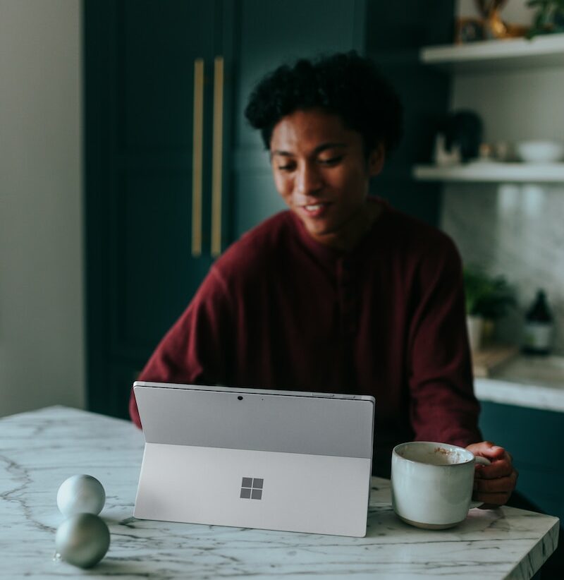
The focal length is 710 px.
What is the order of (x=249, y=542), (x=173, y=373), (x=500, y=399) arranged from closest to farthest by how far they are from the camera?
(x=249, y=542), (x=173, y=373), (x=500, y=399)

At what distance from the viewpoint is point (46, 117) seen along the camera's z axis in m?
2.83

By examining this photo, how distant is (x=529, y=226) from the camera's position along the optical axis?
2.50m

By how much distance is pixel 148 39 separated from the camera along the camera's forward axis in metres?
2.64

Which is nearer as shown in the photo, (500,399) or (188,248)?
(500,399)

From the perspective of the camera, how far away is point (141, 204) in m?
2.76

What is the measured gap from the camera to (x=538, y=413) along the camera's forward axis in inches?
78.0

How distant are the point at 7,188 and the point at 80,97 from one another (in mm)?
492

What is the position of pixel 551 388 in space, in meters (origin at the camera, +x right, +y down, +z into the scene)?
(0.74, 0.27, 1.97)

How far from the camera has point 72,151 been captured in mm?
2920

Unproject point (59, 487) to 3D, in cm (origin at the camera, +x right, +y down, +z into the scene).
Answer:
(-32, 29, 103)

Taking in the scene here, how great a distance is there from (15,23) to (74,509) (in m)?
2.29

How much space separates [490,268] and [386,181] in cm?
58

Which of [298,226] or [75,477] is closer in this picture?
[75,477]

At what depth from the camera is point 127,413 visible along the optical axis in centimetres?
290

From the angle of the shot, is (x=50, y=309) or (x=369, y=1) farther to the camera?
(x=50, y=309)

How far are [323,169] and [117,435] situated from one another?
25.3 inches

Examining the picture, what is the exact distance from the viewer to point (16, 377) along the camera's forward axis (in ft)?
9.41

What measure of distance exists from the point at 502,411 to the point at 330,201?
0.97m

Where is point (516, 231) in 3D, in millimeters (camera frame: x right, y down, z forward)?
(832, -206, 2527)

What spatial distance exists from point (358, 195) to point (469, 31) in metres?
1.24

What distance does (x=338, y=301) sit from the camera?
1511mm

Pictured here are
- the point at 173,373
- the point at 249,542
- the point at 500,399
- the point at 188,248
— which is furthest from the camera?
the point at 188,248
